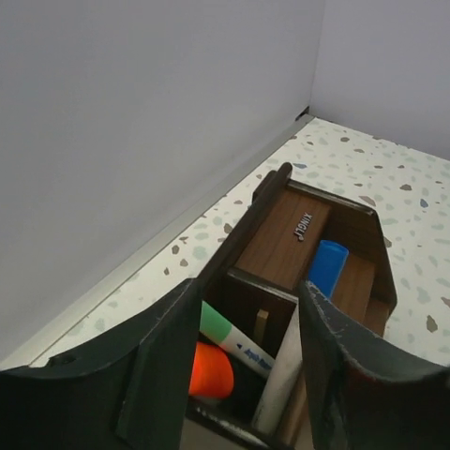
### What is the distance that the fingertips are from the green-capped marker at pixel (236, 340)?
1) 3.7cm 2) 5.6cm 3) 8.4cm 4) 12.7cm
2

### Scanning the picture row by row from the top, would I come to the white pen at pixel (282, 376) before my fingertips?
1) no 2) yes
1

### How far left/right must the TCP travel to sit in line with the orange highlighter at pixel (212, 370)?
1.9cm left

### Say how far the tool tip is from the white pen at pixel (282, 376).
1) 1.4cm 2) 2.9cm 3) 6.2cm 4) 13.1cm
3

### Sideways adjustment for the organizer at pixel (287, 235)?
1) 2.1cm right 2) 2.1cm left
1

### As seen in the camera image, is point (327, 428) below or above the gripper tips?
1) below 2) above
1

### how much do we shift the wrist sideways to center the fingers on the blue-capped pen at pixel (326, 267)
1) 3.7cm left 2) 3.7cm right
2

